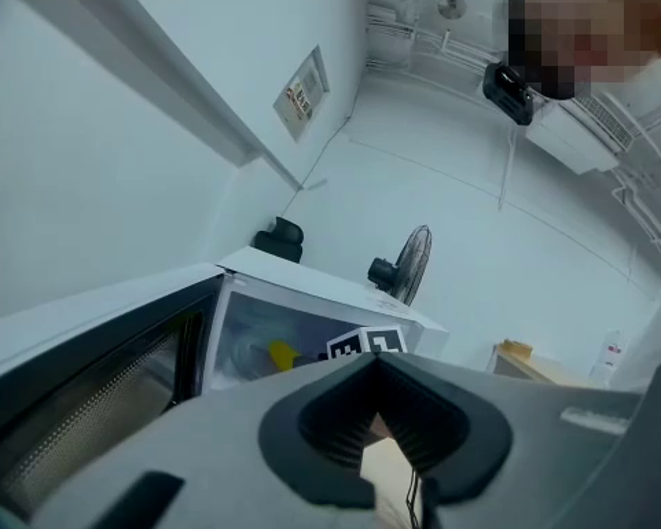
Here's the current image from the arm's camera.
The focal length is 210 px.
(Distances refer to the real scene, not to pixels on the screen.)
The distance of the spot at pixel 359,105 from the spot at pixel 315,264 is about 1.66 metres.
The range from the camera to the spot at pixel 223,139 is 0.98 metres.
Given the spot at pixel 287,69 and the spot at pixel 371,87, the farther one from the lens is the spot at pixel 371,87.
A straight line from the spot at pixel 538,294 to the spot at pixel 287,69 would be 2.74 metres long.
